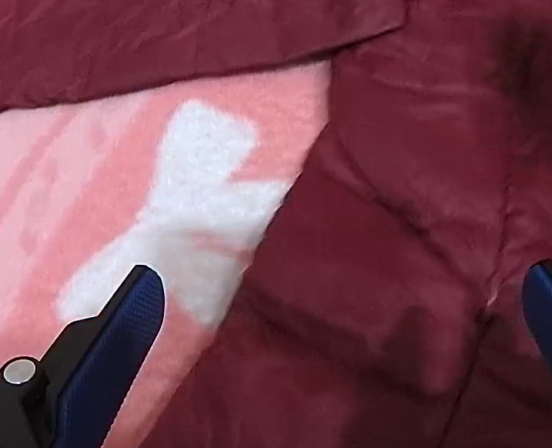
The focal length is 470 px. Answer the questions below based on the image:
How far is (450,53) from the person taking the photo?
0.197 metres

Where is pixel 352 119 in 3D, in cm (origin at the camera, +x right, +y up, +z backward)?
(3.1, 4.2, -18.8)

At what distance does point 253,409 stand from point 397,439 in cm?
4.3

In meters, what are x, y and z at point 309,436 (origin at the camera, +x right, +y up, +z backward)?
(0.008, -0.064, -0.133)

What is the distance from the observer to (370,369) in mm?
142

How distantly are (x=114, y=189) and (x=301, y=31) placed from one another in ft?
0.371

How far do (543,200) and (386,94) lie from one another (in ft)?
0.258

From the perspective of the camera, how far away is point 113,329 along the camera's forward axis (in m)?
0.095

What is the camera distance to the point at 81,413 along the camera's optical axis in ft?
0.252

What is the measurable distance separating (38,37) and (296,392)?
0.234m

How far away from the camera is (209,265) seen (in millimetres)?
178

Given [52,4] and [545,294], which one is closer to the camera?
[545,294]

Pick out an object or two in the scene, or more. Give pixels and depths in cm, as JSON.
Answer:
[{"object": "maroon quilted jacket", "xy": [535, 164], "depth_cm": 16.7}]

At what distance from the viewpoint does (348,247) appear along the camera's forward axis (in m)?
0.163

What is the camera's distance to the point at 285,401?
13.9cm

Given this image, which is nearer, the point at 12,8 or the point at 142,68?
the point at 142,68

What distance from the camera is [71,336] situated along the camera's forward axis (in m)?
0.090

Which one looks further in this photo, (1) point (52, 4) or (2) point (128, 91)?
(1) point (52, 4)
